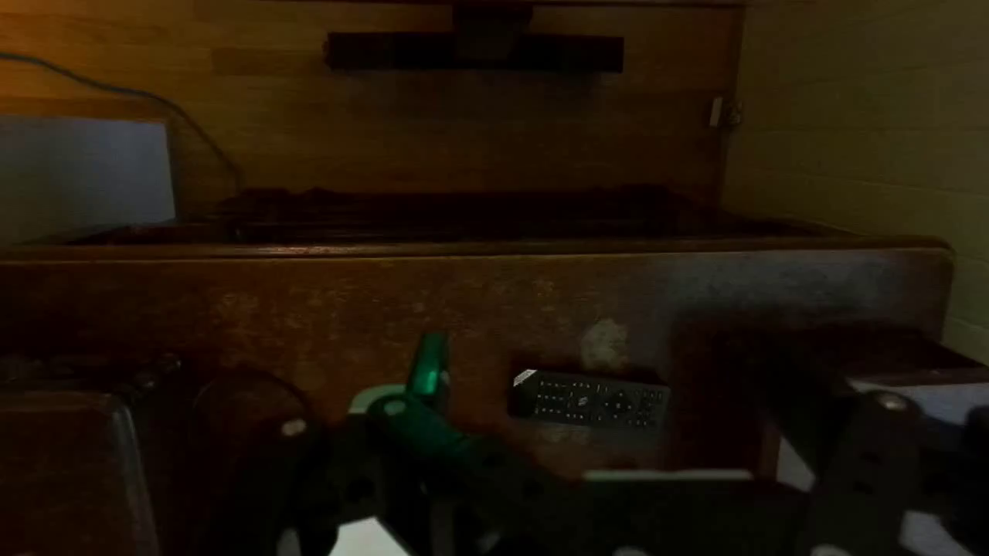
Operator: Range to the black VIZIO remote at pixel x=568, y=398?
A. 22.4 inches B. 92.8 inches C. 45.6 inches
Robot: A
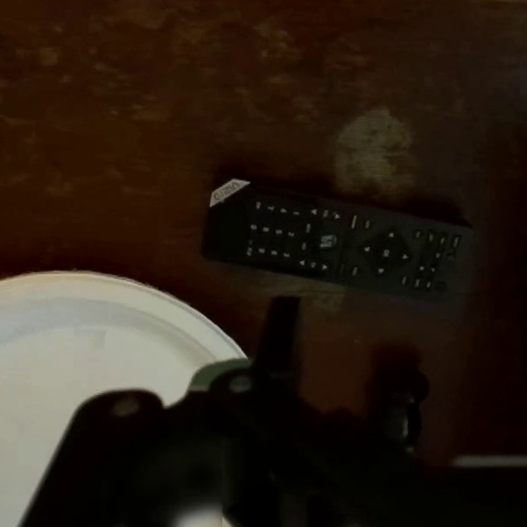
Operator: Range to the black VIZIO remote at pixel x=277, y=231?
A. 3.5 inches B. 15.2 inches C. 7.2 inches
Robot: B
